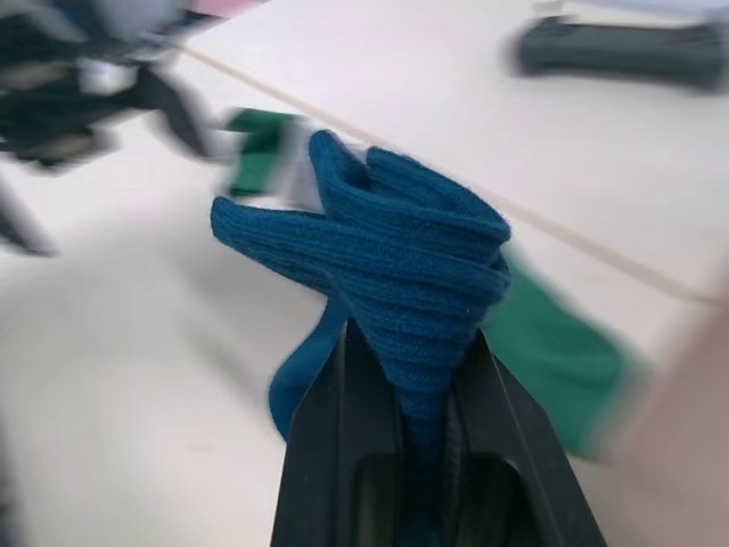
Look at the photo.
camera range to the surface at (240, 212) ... 0.076 m.
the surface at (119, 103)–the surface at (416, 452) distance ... 0.224 m.
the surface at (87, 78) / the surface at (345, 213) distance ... 0.221 m.
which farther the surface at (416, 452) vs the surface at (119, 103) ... The surface at (119, 103).
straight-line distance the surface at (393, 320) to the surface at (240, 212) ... 0.033 m.
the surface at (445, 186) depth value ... 0.078 m.
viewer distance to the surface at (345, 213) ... 0.071 m.
